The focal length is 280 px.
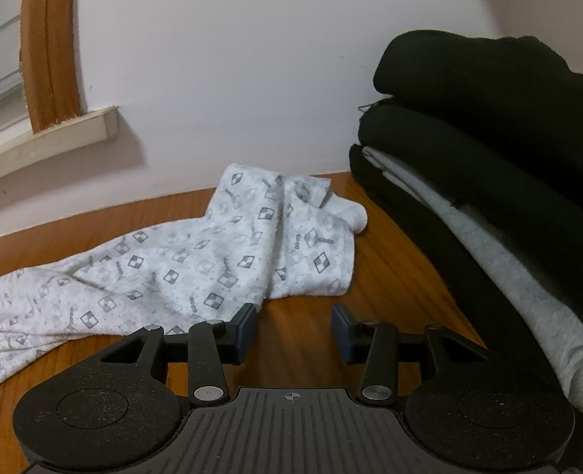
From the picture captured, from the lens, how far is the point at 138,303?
144mm

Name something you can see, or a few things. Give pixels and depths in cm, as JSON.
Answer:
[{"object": "white wall", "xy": [230, 82], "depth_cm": 25.1}]

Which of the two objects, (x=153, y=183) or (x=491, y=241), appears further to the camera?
(x=153, y=183)

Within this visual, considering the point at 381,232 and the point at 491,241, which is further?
the point at 381,232

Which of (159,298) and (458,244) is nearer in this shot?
(159,298)

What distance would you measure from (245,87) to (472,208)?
236 mm

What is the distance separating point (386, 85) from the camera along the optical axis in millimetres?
248

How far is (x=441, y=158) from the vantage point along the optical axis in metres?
0.204

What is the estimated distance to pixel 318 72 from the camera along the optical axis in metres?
0.268

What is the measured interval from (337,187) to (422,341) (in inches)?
10.02

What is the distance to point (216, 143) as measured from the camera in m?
0.284

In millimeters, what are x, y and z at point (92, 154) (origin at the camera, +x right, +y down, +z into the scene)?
(-214, -90, 243)

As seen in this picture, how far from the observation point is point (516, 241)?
146 mm

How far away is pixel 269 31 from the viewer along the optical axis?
0.227 meters

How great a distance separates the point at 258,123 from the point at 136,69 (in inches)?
5.63

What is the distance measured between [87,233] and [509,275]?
368 mm

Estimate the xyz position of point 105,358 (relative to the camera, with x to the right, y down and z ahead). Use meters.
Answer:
(-0.055, 0.035, 0.065)

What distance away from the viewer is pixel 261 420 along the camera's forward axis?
49 mm
